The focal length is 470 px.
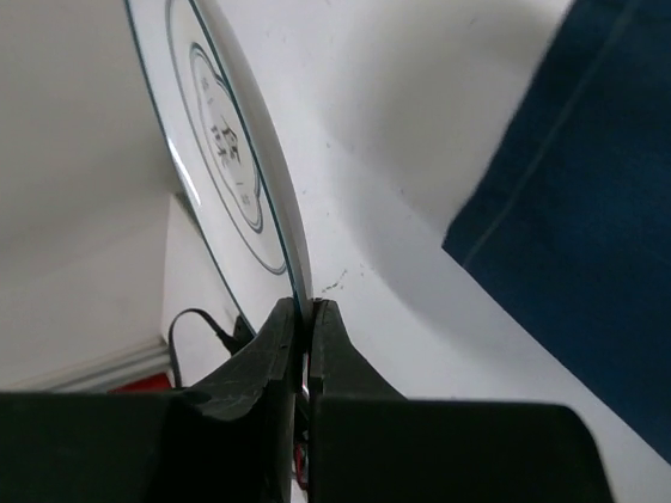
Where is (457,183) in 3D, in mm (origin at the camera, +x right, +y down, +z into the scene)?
(65, -37, 253)

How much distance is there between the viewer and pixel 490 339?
256 mm

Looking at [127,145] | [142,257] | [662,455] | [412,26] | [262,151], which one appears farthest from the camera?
[142,257]

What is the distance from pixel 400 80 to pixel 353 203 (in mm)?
89

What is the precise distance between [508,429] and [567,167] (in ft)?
0.648

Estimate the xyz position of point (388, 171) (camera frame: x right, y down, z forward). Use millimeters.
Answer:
(33, -50, 292)

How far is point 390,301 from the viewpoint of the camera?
314 millimetres

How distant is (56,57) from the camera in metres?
0.418

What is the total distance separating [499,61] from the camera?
0.723 feet

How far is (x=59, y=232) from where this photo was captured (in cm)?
53.1

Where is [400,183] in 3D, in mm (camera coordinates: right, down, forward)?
(39, -42, 287)

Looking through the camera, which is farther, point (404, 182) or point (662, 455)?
point (404, 182)

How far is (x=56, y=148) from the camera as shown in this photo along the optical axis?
47.0 cm

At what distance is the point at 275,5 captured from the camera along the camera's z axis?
349 mm

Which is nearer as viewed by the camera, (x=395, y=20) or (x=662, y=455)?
(x=662, y=455)

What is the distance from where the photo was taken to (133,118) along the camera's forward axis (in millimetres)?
494

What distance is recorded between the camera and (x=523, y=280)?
23.0cm

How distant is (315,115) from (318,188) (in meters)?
0.053

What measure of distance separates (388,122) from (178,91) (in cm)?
13.3

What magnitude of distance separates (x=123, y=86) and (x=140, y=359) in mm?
421

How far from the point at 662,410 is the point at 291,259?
6.78 inches

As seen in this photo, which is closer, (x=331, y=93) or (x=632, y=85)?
(x=632, y=85)

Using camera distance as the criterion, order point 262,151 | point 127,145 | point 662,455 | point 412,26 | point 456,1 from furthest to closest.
point 127,145 > point 412,26 > point 456,1 > point 662,455 > point 262,151
